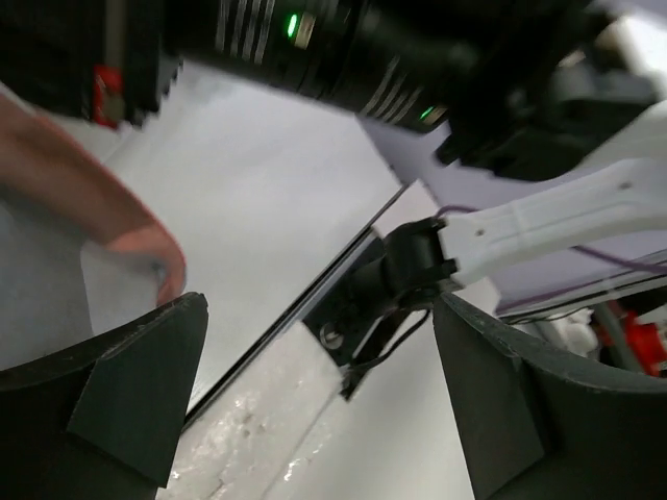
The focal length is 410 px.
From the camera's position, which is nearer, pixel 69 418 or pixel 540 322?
pixel 69 418

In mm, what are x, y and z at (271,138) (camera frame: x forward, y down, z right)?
(501, -138, -84)

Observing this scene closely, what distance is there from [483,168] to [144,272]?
11.21 inches

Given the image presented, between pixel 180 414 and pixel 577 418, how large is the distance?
10.9 cm

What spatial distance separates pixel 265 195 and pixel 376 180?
21.6cm

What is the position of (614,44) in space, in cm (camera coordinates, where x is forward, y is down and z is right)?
(18.6, -9.4, 12.5)

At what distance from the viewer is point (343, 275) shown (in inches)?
19.39

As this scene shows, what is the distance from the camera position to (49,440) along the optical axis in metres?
0.068

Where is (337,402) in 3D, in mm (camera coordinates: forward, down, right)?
(435, 162, -4)

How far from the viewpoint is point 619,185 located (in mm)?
334

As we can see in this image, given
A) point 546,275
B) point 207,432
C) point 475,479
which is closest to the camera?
point 475,479

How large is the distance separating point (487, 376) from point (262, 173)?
1.342ft

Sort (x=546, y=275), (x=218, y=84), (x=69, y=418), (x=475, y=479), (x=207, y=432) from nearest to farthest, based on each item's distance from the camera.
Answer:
(x=69, y=418), (x=475, y=479), (x=207, y=432), (x=218, y=84), (x=546, y=275)

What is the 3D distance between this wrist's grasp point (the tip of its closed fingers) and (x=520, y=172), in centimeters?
10.1

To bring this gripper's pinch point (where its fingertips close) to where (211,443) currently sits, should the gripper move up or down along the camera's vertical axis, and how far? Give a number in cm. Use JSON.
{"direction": "down", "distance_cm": 13.9}

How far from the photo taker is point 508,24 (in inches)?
5.29

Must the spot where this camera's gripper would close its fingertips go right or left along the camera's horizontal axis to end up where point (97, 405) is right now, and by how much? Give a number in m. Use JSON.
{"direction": "left", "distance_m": 0.044}

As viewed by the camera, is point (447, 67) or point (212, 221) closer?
point (447, 67)

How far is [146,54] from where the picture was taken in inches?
4.69

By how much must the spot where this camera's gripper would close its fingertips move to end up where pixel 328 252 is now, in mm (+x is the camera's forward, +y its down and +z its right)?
(347, -14, -8)

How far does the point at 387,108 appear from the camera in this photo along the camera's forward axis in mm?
149

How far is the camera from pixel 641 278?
1.883ft

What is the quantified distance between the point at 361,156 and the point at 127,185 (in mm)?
349

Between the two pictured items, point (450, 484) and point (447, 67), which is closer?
point (447, 67)

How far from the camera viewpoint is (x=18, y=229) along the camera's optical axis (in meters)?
0.290

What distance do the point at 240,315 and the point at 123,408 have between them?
11.83 inches

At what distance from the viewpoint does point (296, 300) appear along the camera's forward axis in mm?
440
